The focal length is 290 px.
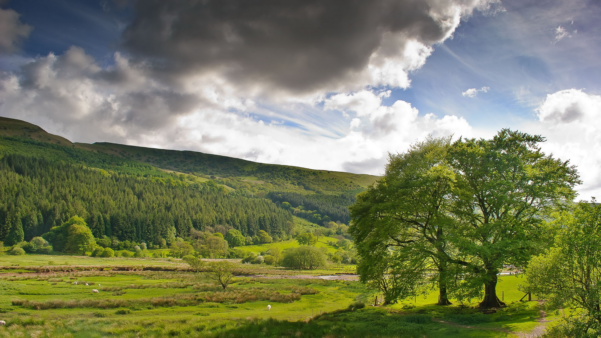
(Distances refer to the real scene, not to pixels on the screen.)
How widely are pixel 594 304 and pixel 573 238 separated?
10.2 ft

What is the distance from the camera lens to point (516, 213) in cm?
2634

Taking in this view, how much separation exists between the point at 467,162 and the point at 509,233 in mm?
7003

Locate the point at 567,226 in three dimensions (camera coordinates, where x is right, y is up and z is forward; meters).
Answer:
(14.65, -3.16, 16.17)

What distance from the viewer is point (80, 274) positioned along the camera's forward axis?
200 feet

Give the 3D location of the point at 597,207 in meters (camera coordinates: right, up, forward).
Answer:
(15.89, -2.05, 15.77)

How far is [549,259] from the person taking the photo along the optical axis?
1583cm

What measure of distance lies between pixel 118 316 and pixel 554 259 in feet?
114

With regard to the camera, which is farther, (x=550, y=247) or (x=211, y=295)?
(x=211, y=295)

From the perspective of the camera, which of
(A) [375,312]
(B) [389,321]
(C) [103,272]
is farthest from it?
(C) [103,272]

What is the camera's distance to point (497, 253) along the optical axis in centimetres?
2403

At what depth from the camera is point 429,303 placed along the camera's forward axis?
33781 millimetres

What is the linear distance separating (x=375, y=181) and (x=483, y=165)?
10.7m

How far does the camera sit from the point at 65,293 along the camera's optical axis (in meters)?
40.3

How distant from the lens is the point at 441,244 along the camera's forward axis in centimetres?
2655

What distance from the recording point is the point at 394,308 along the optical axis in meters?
32.2

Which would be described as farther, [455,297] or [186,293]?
[186,293]

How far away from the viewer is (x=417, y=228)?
30.5m

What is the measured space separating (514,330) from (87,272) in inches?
3038

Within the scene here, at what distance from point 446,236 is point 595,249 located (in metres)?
10.5

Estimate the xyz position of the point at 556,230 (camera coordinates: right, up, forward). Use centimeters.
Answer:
(1517, -364, 1748)

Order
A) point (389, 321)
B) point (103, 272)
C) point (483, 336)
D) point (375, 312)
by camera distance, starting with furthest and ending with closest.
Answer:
point (103, 272) → point (375, 312) → point (389, 321) → point (483, 336)

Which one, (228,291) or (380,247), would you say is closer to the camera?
(380,247)
